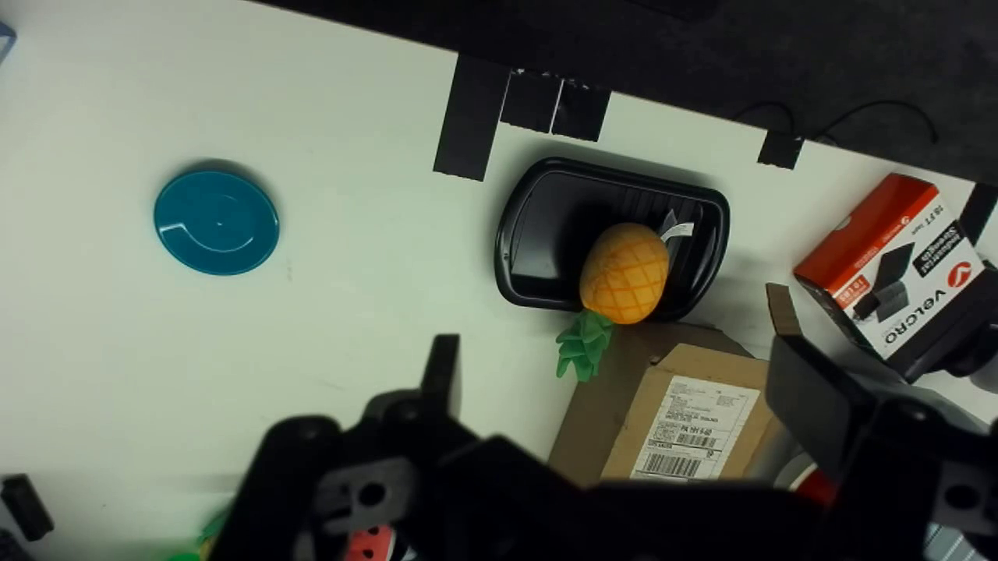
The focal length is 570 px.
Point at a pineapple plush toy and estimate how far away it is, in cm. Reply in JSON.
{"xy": [625, 269], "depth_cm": 53.8}
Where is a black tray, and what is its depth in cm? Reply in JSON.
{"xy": [573, 197], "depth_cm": 57.8}
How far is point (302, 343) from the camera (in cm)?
57.4
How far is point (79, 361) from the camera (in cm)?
52.7
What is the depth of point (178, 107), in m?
0.47
